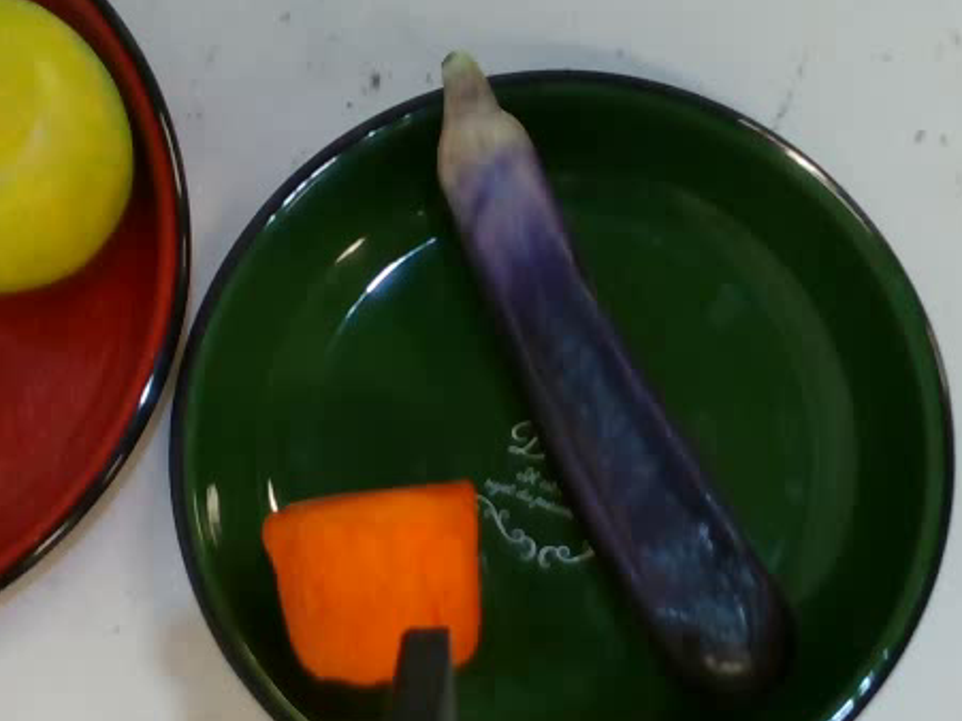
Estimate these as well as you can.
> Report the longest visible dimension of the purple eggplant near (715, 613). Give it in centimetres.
18.7 centimetres
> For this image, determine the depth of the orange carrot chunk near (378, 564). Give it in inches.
13.4 inches
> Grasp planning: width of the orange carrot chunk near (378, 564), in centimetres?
5.4 centimetres
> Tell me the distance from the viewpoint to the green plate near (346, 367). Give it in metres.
0.407 metres
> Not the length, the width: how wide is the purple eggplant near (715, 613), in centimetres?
3.2 centimetres
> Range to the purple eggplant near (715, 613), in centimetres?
36.3 centimetres
